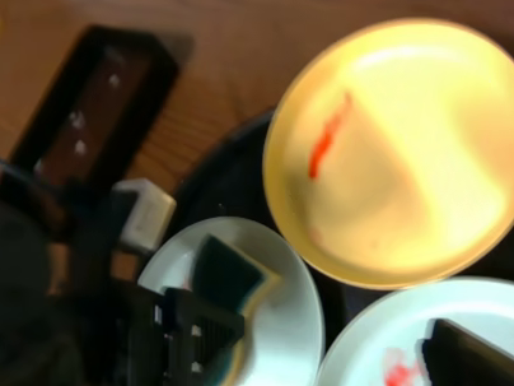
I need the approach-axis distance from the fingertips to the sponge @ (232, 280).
That'd be 193 mm.

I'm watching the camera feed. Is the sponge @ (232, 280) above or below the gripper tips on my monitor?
In the image, the sponge @ (232, 280) is above the gripper tips.

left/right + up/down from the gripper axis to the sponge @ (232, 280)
Go 8 mm to the left and 110 mm down.

